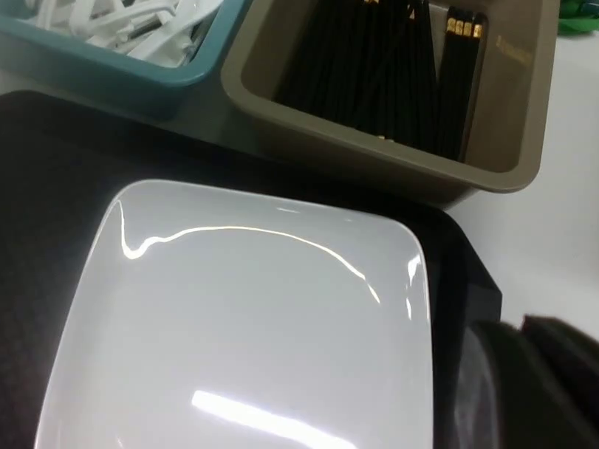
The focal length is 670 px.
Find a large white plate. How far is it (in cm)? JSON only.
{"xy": [244, 344], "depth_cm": 45.2}
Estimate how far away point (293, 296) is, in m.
0.475
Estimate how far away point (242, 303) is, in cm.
46.8
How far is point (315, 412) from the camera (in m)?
0.432
